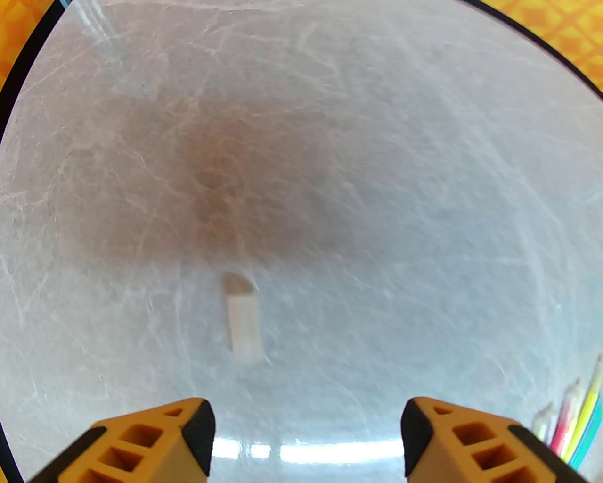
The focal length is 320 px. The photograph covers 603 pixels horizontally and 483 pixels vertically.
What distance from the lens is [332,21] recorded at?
183 millimetres

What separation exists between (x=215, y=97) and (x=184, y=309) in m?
0.127

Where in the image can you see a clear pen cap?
(242, 320)

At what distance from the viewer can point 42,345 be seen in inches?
5.87

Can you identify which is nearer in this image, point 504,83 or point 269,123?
point 269,123

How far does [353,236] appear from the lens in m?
0.176

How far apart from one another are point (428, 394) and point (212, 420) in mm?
147

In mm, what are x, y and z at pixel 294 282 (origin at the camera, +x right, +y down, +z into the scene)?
(-3, 15, 171)

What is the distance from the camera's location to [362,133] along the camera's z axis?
18.0 cm

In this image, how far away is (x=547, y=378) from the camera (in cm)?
19.2

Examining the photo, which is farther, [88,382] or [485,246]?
[485,246]

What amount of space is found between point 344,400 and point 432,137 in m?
0.174

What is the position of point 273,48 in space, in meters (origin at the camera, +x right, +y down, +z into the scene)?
(-0.017, -0.136, 0.176)

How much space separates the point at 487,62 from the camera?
0.651 feet

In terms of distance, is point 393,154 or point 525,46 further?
point 525,46

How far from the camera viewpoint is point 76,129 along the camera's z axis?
0.159 metres

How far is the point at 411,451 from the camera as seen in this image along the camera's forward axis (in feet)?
0.255

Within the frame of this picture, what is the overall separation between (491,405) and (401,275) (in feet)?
0.439
